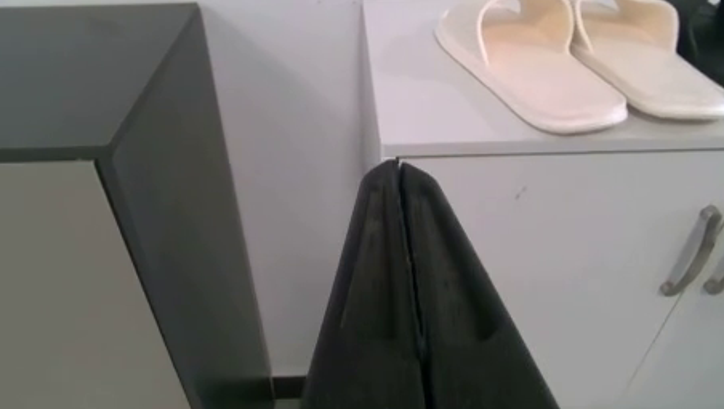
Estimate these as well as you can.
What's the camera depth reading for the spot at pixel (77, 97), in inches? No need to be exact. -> roughly 16 inches
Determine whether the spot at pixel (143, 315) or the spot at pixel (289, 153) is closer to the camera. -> the spot at pixel (143, 315)
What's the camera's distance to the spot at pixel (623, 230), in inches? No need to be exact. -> roughly 17 inches
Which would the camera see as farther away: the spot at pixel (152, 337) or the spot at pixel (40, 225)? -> the spot at pixel (152, 337)
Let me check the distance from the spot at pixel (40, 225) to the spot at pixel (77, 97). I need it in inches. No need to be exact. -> roughly 4 inches
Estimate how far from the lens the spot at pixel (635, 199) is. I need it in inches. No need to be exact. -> roughly 17 inches
